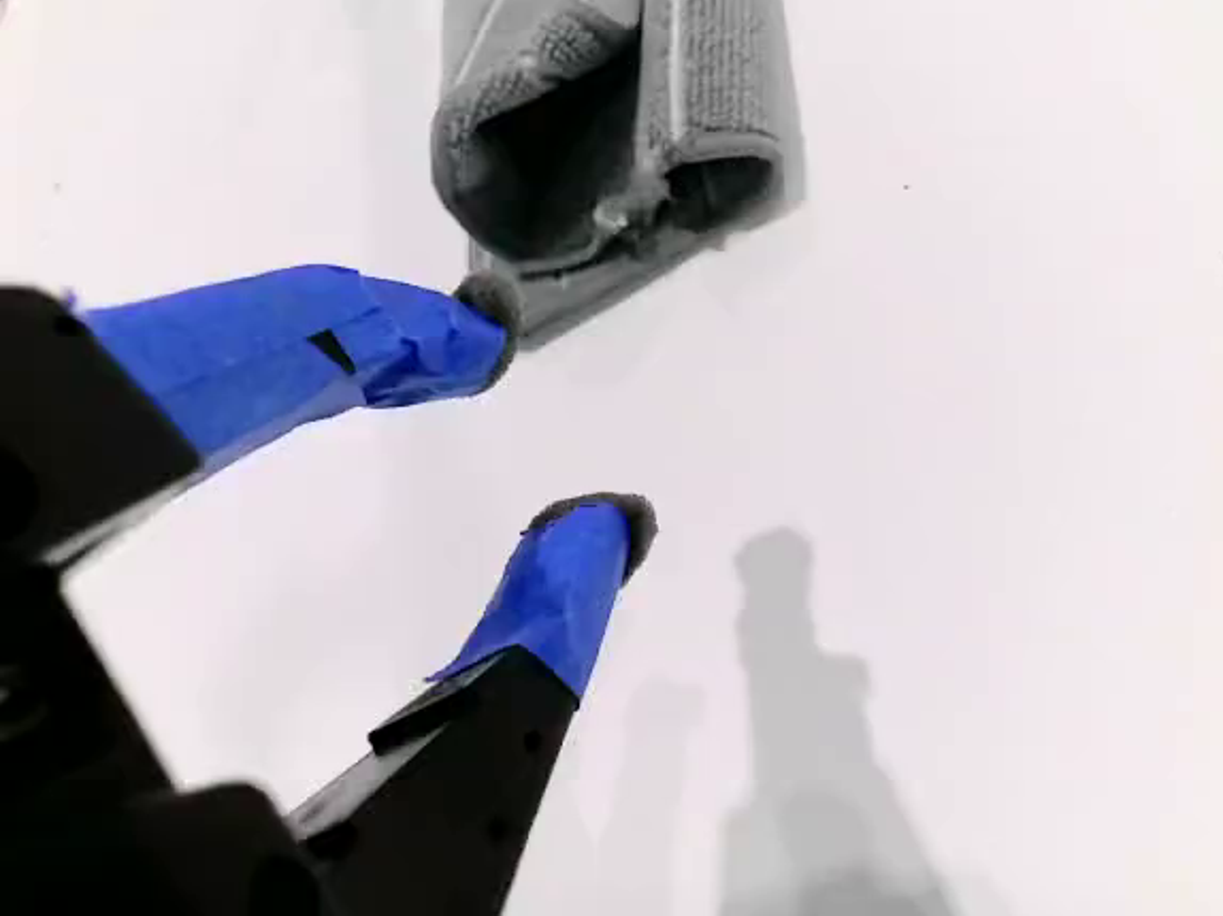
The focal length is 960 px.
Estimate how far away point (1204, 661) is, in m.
0.150
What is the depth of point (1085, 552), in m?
0.164
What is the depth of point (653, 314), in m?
0.239
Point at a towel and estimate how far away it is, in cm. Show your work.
Location: (612, 126)
Edges: (435, 120), (789, 120)
Size in pixels = 789 − 435 = 354 px
Physical size ≈ 8.5 cm
Depth = focal length × physical size / size in pixels = 960 × 8.5 / 354 = 23.1 cm
